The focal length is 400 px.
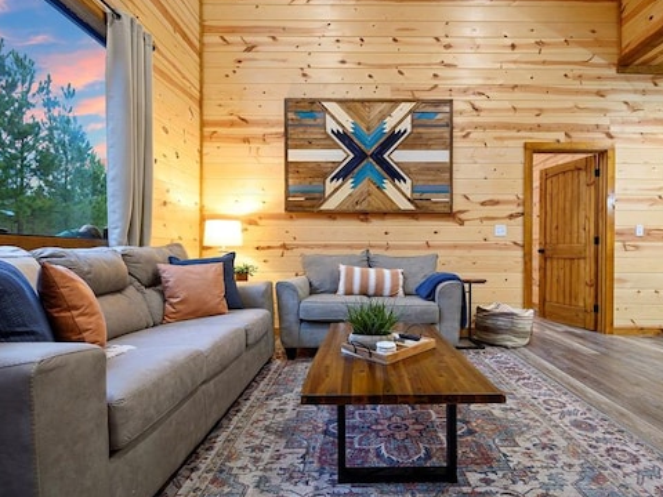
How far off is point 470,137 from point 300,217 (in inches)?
79.0

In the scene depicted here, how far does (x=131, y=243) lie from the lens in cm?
299

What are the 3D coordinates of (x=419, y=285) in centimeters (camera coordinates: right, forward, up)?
(84, 373, -35)

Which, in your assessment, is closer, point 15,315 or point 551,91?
point 15,315

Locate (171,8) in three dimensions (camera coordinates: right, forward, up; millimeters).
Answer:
(-1431, 3778, 2176)

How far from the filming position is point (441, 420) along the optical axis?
203cm

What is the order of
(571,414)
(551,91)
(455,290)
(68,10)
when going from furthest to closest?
1. (551,91)
2. (455,290)
3. (68,10)
4. (571,414)

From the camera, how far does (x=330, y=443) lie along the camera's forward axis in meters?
1.84

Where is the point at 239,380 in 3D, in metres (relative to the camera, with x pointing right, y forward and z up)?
(-0.52, 2.36, -0.77)

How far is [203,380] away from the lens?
1.81 metres

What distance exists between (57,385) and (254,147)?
3624 mm

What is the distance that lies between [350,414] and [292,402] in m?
0.39

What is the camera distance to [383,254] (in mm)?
4143

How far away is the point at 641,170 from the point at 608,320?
166 cm

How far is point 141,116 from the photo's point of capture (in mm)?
3042

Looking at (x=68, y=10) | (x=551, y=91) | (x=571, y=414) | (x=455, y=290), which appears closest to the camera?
(x=571, y=414)

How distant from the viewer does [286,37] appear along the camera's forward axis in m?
4.32

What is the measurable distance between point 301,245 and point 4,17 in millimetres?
2747

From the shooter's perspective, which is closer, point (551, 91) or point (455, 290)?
point (455, 290)

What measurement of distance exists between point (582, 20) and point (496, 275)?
9.52 feet

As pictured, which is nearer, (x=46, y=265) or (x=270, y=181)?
(x=46, y=265)

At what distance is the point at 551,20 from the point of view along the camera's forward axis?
13.5ft

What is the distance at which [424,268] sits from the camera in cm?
386
